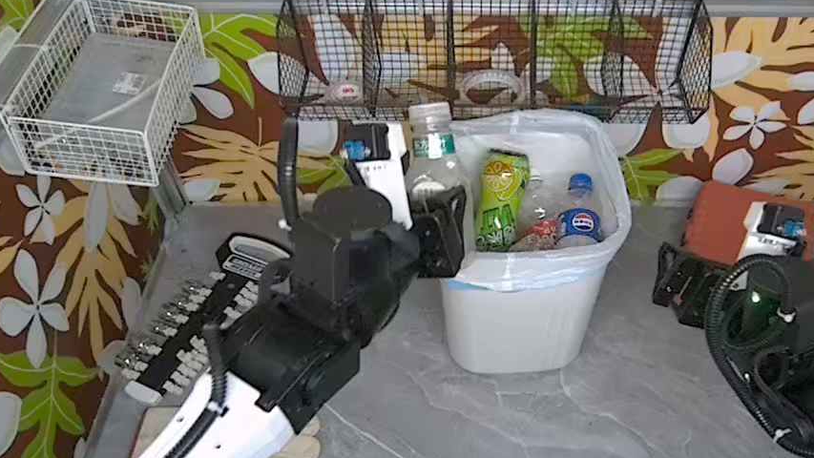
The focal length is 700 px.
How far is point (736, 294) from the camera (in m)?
0.680
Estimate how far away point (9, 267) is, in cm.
81.9
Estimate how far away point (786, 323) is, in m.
0.554
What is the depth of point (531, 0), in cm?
92.7
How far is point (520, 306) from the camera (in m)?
0.881
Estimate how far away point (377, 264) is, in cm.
50.7
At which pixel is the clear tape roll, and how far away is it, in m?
(482, 86), 0.998 m
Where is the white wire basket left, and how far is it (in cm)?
(96, 88), 86.3 cm
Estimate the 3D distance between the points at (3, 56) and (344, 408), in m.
0.593
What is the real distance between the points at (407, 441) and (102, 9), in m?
0.702
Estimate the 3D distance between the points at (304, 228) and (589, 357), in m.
0.644
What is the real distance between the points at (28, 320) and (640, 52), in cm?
87.7
